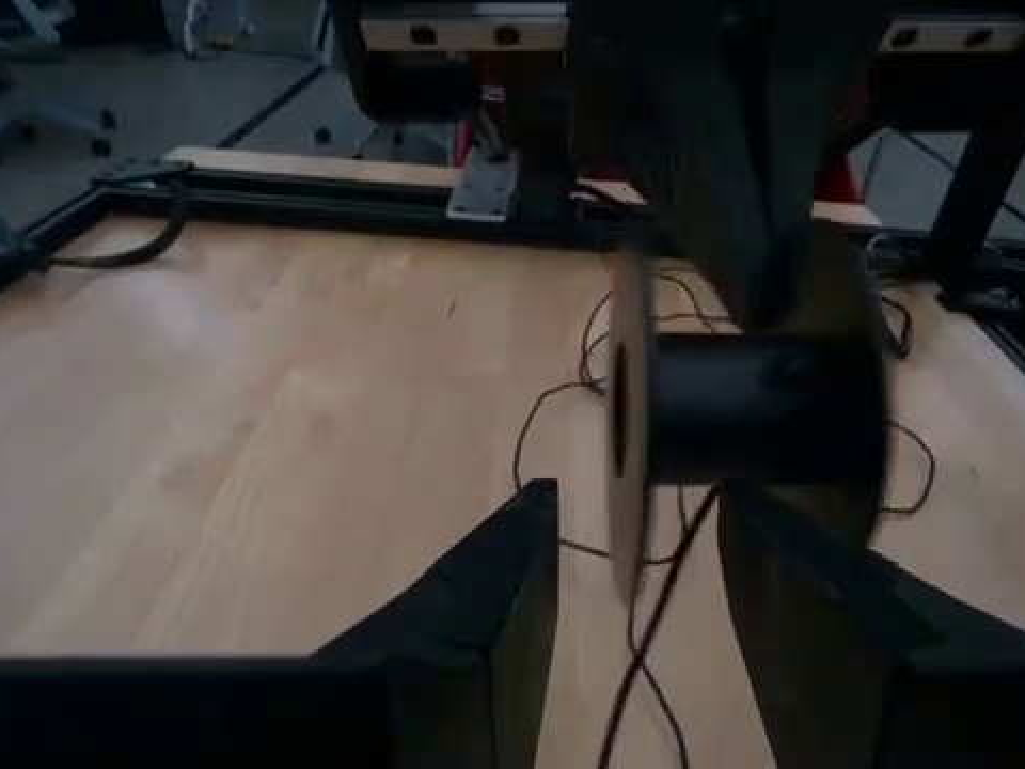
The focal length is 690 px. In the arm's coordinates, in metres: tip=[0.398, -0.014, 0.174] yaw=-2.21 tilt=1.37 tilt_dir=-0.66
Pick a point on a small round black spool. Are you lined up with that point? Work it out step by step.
Small round black spool: at (737, 406)
Where the gripper would land if it went straight down: below the picture
Offset right in the picture ≈ 0.015 m
Offset up in the picture ≈ 0.015 m
Picture right, in the arm's axes = (cos(yaw), sin(yaw)) = (cos(-2.21), sin(-2.21)) = (-0.597, -0.803)
Picture up, in the arm's axes = (-sin(yaw), cos(yaw)) = (0.803, -0.597)
Move = offset right · picture right + offset up · picture up = 0.015 · (-0.597, -0.803) + 0.015 · (0.803, -0.597) = (0.003, -0.021) m
Goal = tip + move = (0.398, -0.014) + (0.003, -0.021) = (0.401, -0.035) m
Length of the move = √(0.003² + (-0.021)²) = 0.021 m
Lined up (within 0.02 m)? 0.021 ≥ 0.02, so no
